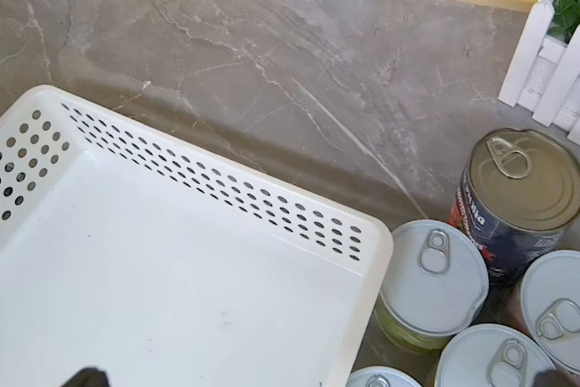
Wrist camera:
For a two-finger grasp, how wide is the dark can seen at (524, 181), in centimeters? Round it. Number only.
8
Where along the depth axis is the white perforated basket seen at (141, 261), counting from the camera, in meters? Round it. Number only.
0.39
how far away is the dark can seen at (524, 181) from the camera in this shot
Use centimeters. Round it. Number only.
29
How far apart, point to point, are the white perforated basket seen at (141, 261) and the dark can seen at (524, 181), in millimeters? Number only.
309
